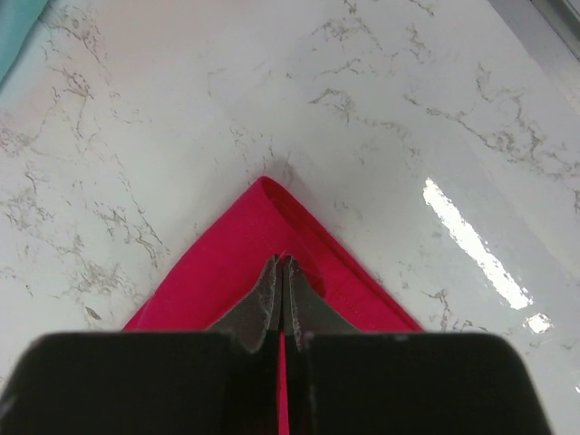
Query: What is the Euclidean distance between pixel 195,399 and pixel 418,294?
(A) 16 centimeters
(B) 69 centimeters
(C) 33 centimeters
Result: (A)
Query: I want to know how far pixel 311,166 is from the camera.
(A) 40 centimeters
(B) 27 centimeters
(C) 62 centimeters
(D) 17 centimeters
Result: (D)
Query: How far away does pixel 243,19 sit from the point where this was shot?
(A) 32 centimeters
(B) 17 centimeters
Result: (B)
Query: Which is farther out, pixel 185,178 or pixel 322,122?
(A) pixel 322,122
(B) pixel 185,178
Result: (B)
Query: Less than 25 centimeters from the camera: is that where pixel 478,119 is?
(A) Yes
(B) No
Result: (A)
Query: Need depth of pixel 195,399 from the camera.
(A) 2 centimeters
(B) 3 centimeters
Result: (B)
